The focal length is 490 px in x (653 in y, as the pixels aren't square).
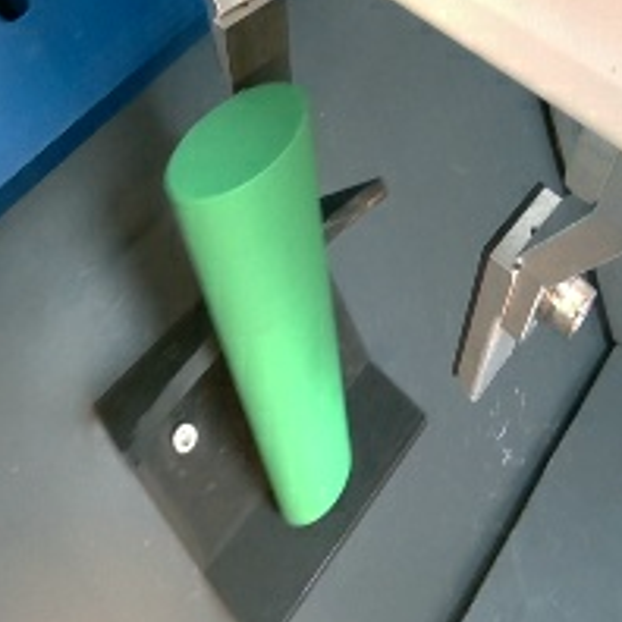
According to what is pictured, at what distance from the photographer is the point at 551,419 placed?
14.54 inches

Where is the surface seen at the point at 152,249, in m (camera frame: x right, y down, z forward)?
(-0.071, -0.020, 0.224)

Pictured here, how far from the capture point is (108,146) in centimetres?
21.5

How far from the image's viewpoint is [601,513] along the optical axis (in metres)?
0.336

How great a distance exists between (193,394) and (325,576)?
0.112 meters

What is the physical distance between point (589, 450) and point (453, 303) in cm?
14.9

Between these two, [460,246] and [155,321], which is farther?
[460,246]

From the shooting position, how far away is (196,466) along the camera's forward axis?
0.226m

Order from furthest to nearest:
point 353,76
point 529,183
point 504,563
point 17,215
point 529,183 → point 504,563 → point 353,76 → point 17,215

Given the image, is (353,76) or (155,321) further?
(353,76)

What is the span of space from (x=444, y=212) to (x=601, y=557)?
212 mm

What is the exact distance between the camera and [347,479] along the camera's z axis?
0.798 ft

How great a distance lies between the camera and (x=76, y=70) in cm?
16.3

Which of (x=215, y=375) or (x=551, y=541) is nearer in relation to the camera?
(x=215, y=375)

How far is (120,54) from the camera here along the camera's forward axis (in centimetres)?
17.0

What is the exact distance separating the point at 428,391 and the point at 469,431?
0.044 metres

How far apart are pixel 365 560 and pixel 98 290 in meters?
0.184

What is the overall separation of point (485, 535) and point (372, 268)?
6.71 inches

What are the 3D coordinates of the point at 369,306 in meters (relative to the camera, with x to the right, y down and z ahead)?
(0.034, -0.002, 0.283)

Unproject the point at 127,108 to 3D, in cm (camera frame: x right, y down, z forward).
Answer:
(-7.9, -6.6, 21.8)

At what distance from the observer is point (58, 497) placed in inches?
8.10

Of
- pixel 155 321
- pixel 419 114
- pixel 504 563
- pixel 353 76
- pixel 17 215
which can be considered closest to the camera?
pixel 17 215

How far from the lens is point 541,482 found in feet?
1.132
